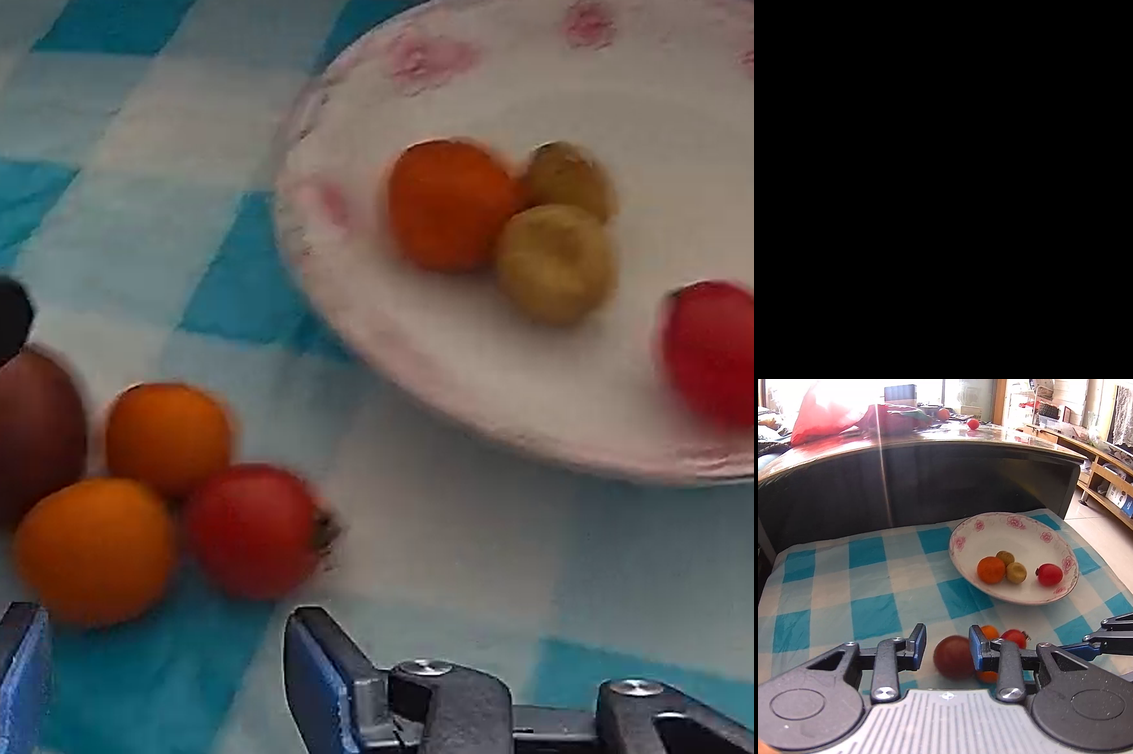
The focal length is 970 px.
1. Tell me how far into the scene the red tomato near [253, 528] sits, measured from the camera. Tell me briefly.
Somewhere near 190 mm.
2. Need to know the nearer one: the dark purple fruit near [6, 435] or the white floral plate near [685, 65]. Tell me briefly.
Should be the dark purple fruit.
3. Point [448, 336] is it farther from camera than point [721, 105]?
nope
4. what is distance of point [64, 448] to the camera
Tell me briefly.
It's about 197 mm away.
5. how far away is the dark purple fruit near [6, 435] from the white floral plate near [685, 65]
Tell me briefly.
It's about 224 mm.
6. How far would I have to move to get from point [302, 411] to the red tomato near [253, 528] in a straight line? Tell me briefly.
Roughly 49 mm in a straight line.
7. What's the distance to point [618, 546] from the camera position? Tell me briefly.
It's roughly 205 mm from the lens.
